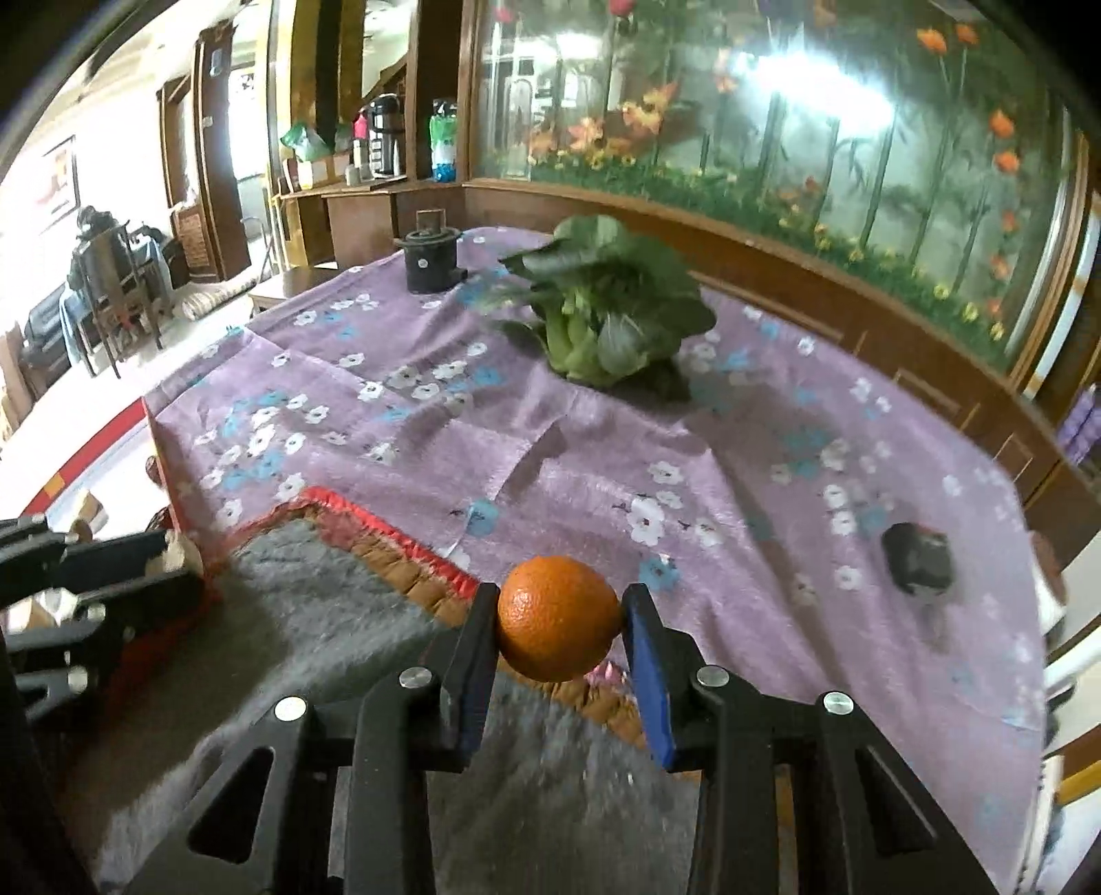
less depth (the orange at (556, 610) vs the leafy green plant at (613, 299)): the orange
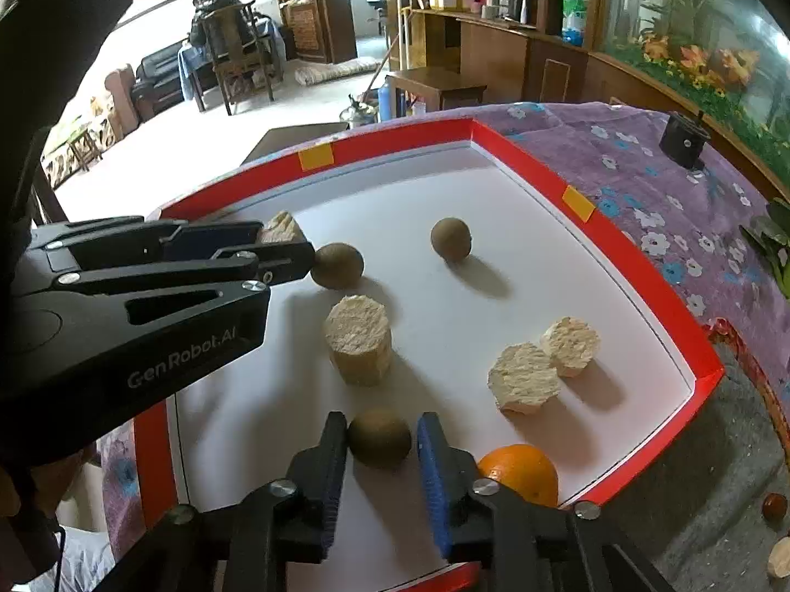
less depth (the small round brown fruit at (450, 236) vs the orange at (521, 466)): the orange
